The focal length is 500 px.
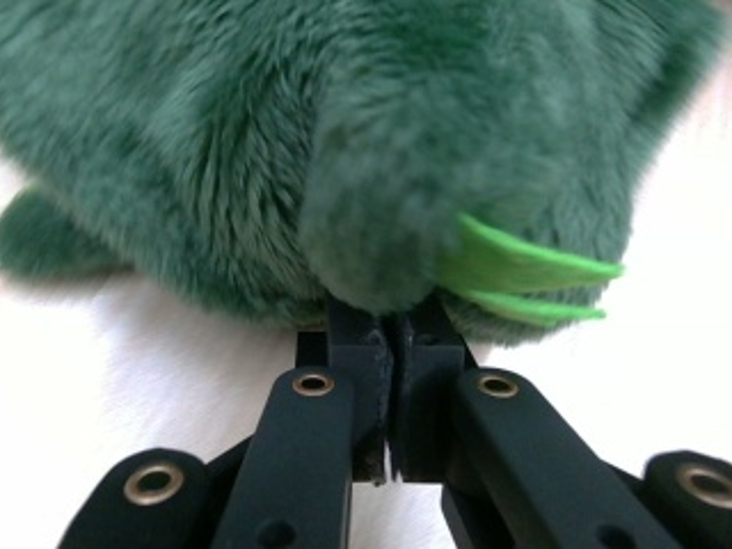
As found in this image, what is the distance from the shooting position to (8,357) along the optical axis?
103 millimetres

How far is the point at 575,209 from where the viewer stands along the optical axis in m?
0.086

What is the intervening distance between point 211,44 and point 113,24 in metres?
0.018

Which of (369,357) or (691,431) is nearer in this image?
(369,357)

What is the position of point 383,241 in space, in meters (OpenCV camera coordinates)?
(0.003, -0.005, 0.080)

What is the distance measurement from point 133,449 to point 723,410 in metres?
0.142

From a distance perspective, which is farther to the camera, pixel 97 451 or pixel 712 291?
pixel 712 291

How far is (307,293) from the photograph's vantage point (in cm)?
9.0

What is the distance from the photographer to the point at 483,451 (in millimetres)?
61

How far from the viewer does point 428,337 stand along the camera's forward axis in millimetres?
78

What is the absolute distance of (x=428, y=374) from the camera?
0.076 metres

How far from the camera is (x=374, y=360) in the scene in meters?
0.076

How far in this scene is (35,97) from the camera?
0.267ft

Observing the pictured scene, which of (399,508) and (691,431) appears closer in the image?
(399,508)

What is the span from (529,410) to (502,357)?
1.72 inches

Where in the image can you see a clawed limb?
(383, 207)

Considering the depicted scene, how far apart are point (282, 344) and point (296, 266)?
0.028 m

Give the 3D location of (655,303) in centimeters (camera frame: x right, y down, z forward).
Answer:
(7.9, 0.8, 14.2)
